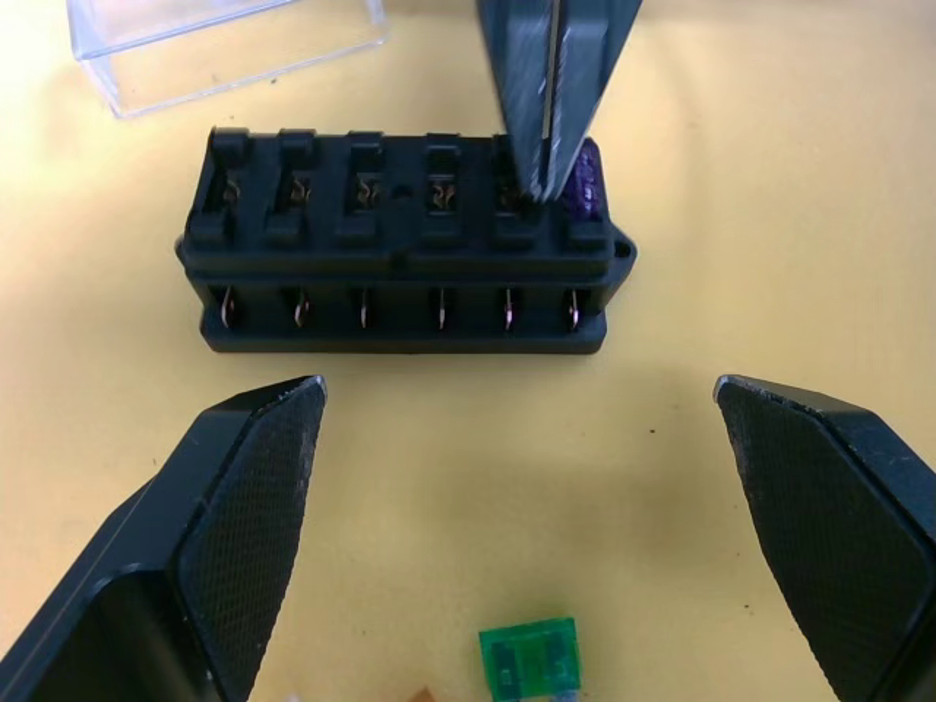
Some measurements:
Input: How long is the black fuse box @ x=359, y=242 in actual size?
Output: Approximately 92 mm
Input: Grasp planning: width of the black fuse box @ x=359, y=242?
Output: Approximately 44 mm
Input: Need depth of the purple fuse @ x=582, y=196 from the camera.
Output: Approximately 109 mm
